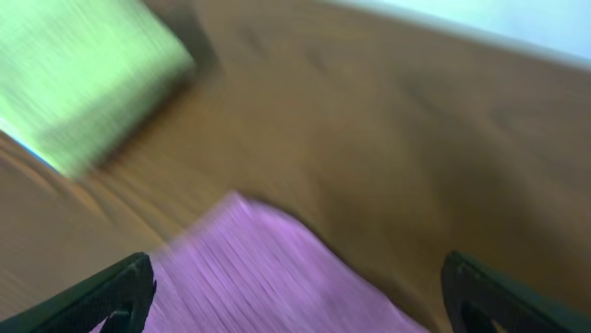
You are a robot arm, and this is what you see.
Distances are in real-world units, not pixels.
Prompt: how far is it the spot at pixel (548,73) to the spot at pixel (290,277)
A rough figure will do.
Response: roughly 351 millimetres

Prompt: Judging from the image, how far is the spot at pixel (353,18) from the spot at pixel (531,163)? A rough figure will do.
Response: About 250 millimetres apart.

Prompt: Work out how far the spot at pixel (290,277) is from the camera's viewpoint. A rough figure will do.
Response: The camera is 240 millimetres from the spot at pixel (290,277).

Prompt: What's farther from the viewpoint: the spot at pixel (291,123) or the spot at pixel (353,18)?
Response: Probably the spot at pixel (353,18).

